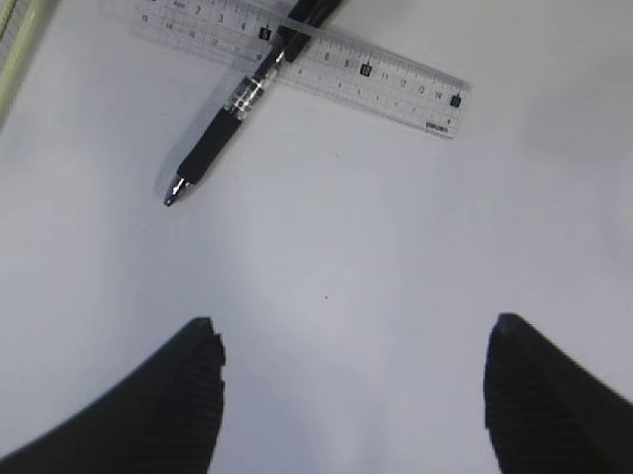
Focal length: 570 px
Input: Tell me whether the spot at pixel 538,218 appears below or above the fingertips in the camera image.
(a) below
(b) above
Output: b
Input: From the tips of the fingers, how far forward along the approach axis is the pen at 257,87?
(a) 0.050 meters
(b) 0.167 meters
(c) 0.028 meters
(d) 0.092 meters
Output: b
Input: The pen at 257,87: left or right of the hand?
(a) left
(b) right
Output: a
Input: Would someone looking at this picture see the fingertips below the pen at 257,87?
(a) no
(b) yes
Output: b
